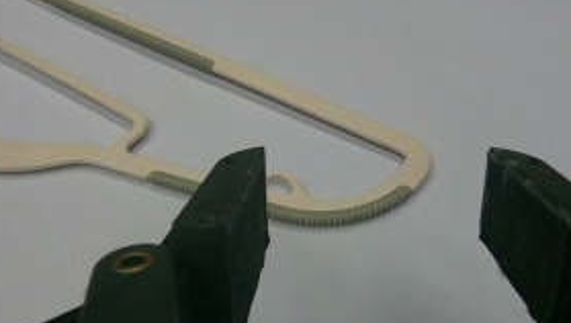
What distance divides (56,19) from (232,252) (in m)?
0.32

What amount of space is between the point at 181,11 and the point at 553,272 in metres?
0.32

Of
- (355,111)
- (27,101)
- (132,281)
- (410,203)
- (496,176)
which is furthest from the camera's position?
(27,101)

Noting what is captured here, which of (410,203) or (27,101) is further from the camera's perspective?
(27,101)

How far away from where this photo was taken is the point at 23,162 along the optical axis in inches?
9.27

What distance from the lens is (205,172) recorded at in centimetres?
21.9

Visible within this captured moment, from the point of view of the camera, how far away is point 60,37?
1.034 ft

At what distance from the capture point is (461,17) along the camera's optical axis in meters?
0.31

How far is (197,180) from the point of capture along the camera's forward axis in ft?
0.70

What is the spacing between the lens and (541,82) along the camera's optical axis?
25.2cm

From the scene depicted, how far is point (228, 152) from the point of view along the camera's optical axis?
229 mm

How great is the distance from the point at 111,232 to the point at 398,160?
0.14 m

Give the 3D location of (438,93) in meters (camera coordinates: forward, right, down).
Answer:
(0.251, 0.090, -0.040)

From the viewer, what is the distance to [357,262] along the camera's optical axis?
182mm

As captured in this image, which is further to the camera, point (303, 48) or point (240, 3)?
point (240, 3)

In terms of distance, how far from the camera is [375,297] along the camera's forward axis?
172 mm

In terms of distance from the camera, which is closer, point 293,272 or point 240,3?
point 293,272

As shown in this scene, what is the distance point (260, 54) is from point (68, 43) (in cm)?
12.9

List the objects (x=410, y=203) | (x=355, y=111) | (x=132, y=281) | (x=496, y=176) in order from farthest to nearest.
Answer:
(x=355, y=111) > (x=410, y=203) > (x=496, y=176) > (x=132, y=281)

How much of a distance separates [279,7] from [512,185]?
278 mm

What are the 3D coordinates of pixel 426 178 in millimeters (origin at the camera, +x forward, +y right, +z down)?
(207, 68, 8)

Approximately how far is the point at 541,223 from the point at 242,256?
5.3 cm

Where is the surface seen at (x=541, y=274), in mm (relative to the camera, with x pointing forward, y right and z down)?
(75, 45, 20)
